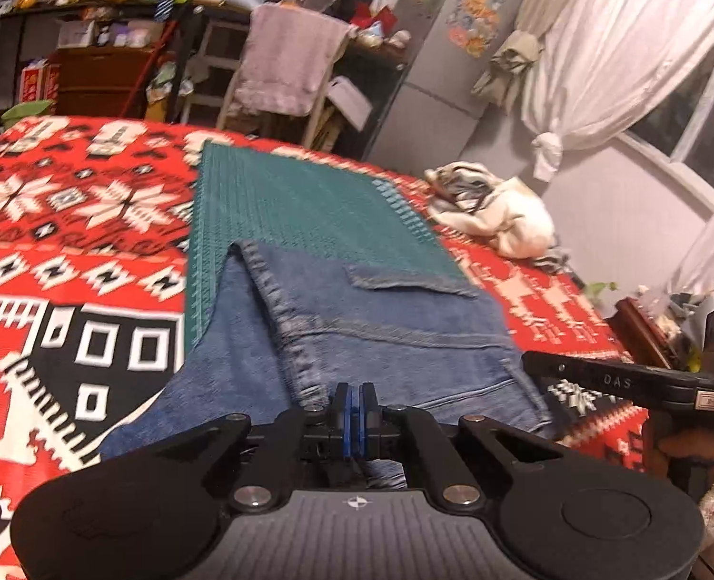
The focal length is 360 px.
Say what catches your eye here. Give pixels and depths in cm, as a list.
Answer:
- red patterned blanket (73, 225): 21.5 cm
- jeans (372, 325): 22.1 cm
- green cutting mat (306, 211): 37.1 cm

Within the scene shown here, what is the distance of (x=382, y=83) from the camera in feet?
4.90

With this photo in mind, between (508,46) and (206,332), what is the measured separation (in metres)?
1.72

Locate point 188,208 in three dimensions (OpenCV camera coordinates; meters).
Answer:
(-0.154, -0.077, 0.294)

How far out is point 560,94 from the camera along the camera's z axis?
3.824ft

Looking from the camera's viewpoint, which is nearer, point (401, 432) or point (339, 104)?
point (401, 432)

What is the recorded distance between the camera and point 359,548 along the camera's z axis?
4.5cm

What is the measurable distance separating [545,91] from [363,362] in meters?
1.66

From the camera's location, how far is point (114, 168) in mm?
297

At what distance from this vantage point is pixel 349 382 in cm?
18.4

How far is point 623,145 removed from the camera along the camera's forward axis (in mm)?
1053

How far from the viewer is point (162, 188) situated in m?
0.30

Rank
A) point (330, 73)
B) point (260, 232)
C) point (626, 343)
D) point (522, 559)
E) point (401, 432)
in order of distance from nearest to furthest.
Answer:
point (522, 559) → point (401, 432) → point (260, 232) → point (626, 343) → point (330, 73)

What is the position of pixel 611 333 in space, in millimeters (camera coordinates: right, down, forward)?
(440, 69, 493)

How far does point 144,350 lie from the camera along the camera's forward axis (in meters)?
0.18

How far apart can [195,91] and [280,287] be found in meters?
1.76

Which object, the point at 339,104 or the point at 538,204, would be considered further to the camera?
the point at 339,104

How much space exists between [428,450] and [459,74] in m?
1.80
